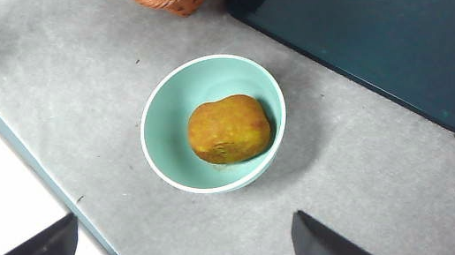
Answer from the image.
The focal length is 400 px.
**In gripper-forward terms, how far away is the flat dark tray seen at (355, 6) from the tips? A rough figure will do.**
about 28 cm

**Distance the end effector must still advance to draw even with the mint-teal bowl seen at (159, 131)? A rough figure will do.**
about 22 cm

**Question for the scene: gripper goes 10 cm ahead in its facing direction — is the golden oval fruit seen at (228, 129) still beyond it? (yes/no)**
yes

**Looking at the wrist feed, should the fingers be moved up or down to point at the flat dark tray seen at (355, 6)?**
up

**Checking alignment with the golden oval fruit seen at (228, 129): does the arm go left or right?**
right

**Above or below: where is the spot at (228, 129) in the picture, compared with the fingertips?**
above

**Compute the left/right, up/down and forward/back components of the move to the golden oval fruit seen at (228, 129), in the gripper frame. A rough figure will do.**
3 cm to the right, 4 cm down, 19 cm forward

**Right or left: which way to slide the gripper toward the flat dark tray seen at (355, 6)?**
right

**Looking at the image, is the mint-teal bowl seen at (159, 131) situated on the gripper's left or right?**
left

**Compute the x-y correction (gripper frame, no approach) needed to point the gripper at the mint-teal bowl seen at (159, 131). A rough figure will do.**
2 cm to the left, 5 cm down

